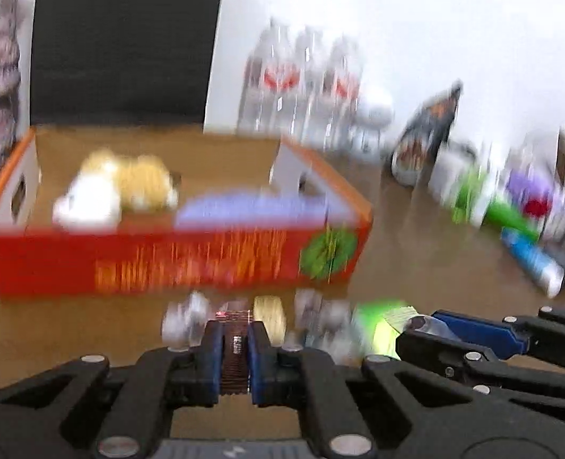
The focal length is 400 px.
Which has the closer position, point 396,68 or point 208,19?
point 208,19

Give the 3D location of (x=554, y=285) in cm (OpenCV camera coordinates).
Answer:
(38.2, 7.5, 45.4)

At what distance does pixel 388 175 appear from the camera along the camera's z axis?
2.320ft

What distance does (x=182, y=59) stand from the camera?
49.9 centimetres

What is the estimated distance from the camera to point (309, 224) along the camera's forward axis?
329mm

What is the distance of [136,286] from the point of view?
30.1 cm

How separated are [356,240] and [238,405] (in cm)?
18.5

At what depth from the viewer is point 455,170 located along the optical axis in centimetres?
61.0

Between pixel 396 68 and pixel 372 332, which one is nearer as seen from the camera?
pixel 372 332

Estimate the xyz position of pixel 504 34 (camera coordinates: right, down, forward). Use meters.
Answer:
(0.540, -0.456, 0.751)

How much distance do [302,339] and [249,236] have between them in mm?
91

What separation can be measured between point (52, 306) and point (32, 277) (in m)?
0.029

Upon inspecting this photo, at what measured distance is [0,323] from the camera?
24.1 cm

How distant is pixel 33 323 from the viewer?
25.2 cm

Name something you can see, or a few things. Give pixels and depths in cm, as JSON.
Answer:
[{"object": "brown wooden desktop", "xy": [27, 344], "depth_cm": 23.4}, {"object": "tan-and-white plush toy", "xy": [117, 190], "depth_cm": 36.9}, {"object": "black paper carrier bag", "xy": [128, 31], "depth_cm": 45.1}]

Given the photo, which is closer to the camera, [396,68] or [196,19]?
[196,19]

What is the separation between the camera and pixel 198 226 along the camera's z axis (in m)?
0.290

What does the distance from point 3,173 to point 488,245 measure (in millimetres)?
622
